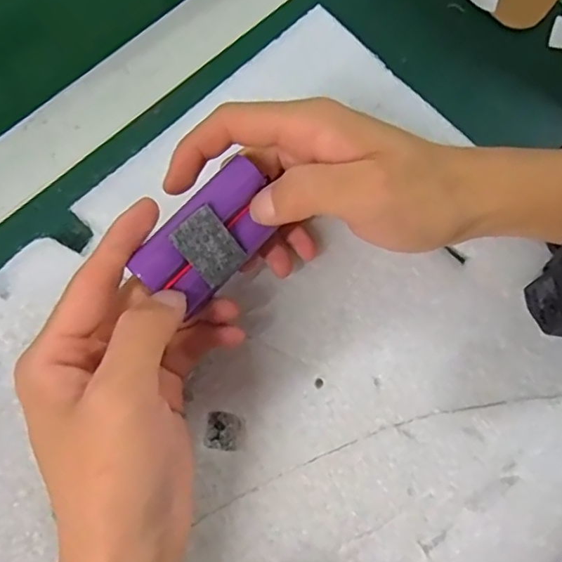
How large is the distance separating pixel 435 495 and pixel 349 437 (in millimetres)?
46

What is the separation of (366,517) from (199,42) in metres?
0.264

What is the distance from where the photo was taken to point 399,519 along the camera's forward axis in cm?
24.9

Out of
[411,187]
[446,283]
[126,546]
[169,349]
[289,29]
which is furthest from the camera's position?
[289,29]

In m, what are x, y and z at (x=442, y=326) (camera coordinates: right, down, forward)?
(0.079, 0.022, 0.273)

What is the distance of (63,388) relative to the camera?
7.98 inches

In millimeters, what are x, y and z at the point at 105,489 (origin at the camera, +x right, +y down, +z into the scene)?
(-57, 68, 183)

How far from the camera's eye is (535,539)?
24.7 centimetres

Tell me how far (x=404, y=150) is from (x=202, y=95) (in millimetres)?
134

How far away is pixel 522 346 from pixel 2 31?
2.759ft

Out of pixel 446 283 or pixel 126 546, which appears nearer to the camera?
pixel 126 546

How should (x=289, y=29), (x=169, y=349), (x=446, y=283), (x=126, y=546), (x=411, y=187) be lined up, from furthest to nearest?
(x=289, y=29), (x=446, y=283), (x=169, y=349), (x=411, y=187), (x=126, y=546)

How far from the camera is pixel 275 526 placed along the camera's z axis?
252 millimetres

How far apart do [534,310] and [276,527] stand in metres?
0.152

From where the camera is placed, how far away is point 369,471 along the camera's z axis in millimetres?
256

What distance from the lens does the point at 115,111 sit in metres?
0.320

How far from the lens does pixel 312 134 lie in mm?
221

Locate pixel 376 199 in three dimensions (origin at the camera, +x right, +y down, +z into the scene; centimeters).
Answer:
(3.6, -3.1, 21.4)

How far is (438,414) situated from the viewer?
0.857 ft

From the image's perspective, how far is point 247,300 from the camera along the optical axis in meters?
0.279

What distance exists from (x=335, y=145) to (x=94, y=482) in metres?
0.149

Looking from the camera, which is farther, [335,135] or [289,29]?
[289,29]

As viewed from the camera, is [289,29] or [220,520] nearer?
[220,520]
